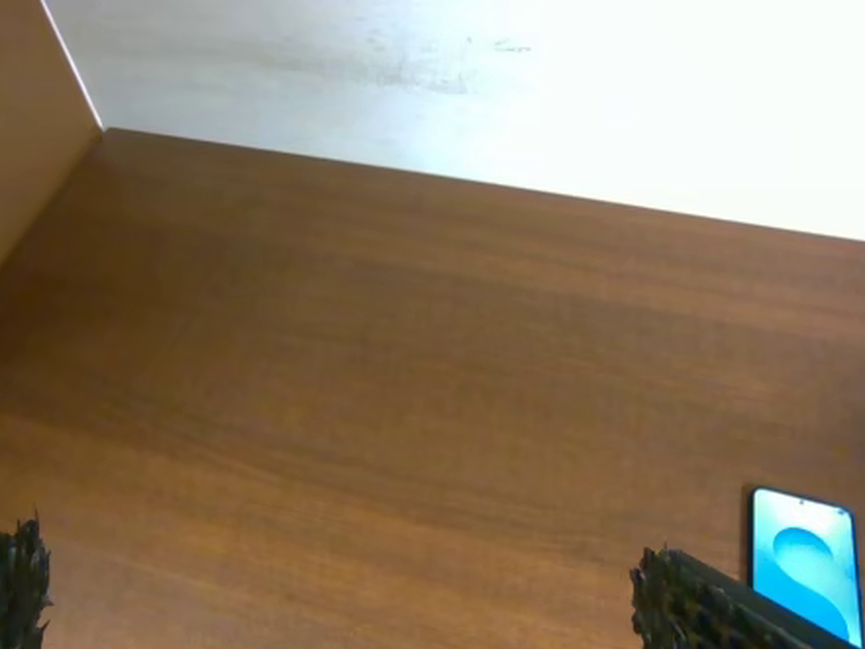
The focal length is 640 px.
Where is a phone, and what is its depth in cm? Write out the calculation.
Location: (805, 551)
Opposite edges: (750, 568), (858, 568)
Span in the image = 858 − 750 = 108 px
Actual span ≈ 8.2 cm
Distance from the camera = focal length × actual span ÷ span in the image = 640 × 8.2 ÷ 108 = 48.6 cm
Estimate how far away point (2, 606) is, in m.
0.081
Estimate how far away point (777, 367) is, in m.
0.603
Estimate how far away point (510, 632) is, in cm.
48.6
